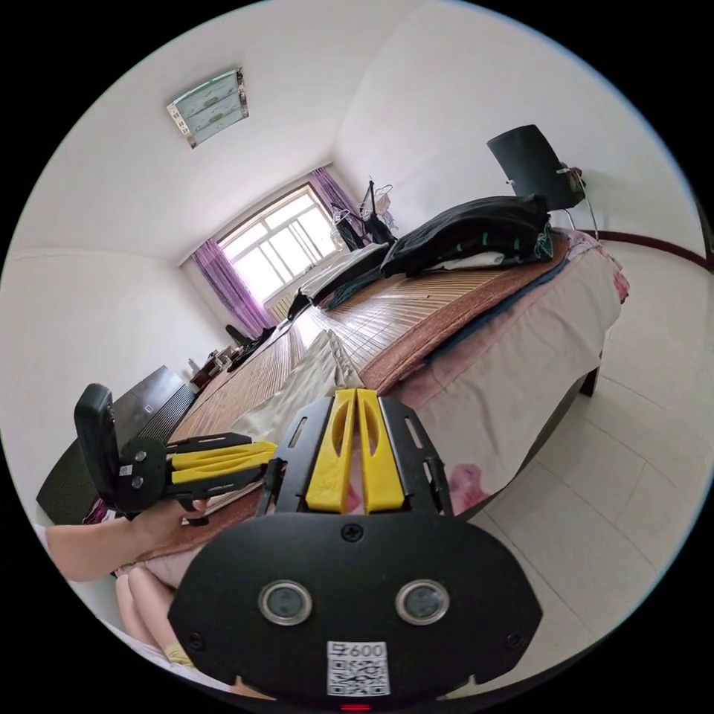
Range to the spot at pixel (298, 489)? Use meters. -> 0.061 meters.
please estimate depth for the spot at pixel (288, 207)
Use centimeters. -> 344.1 centimeters.
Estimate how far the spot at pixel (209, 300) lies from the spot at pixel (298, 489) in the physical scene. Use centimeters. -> 471.6 centimeters.
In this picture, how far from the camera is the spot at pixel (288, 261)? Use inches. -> 148.4 inches.
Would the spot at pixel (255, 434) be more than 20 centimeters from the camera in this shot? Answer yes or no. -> Yes.
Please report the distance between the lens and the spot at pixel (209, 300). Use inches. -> 137.4 inches.
